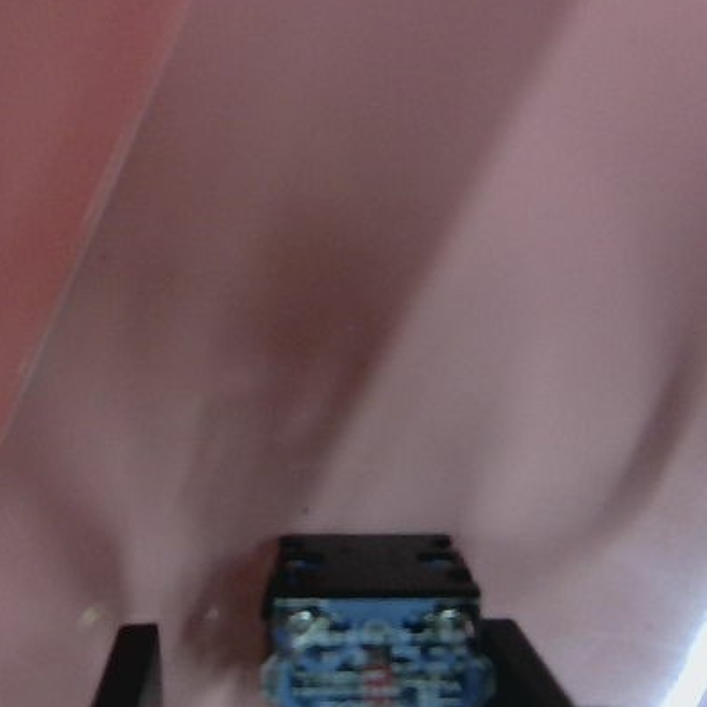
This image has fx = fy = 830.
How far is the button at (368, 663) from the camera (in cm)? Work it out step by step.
Physical size ≈ 3.5 cm
Edge pixels: (267, 663), (494, 663)
Size in pixels = 494 - 267 = 227 px
Distance from the camera = focal length * physical size / size in pixels = 830 * 3.5 / 227 = 12.8 cm
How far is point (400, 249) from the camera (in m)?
0.147
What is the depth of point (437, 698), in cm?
13.0
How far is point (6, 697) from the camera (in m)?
0.166
